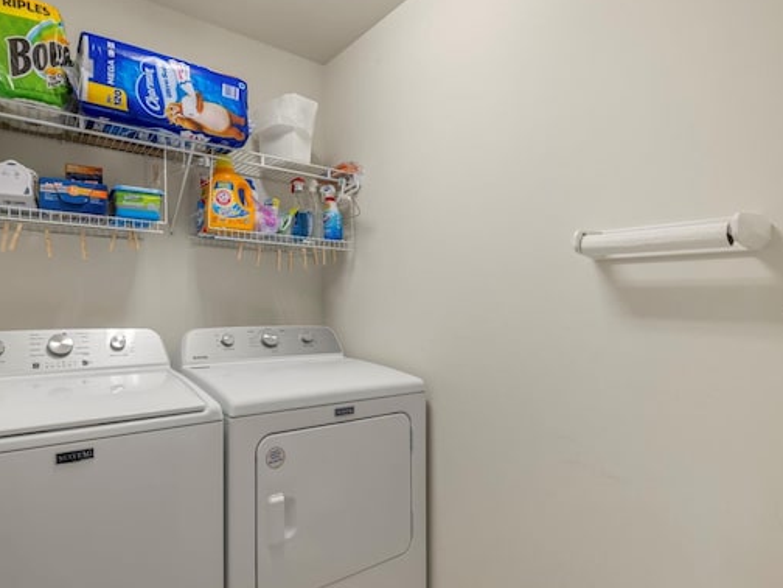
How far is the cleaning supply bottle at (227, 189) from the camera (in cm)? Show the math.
Edge pixels: (227, 155), (227, 232)
Real span ≈ 29.6 cm
Apparent span = 232 - 155 = 77 px
Focal length ≈ 460 px
Distance from the camera = focal length · real span / apparent span = 460 · 29.6 / 77 = 176.8 cm
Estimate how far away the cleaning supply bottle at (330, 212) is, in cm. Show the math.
Edge pixels: (330, 184), (334, 241)
Real span ≈ 25.4 cm
Apparent span = √((334 - 330)² + (241 - 184)²) = 57 px
Distance from the camera = focal length · real span / apparent span = 460 · 25.4 / 57 = 205.0 cm
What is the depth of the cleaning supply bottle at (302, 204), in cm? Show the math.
Edge pixels: (301, 177), (300, 239)
Real span ≈ 27.4 cm
Apparent span = √((301 - 300)² + (239 - 177)²) = 62 px
Distance from the camera = focal length · real span / apparent span = 460 · 27.4 / 62 = 203.3 cm
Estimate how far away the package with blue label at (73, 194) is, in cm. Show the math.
Edge pixels: (37, 192), (109, 199)
Real span ≈ 23.5 cm
Apparent span = √((109 - 37)² + (199 - 192)²) = 72 px
Distance from the camera = focal length · real span / apparent span = 460 · 23.5 / 72 = 150.1 cm
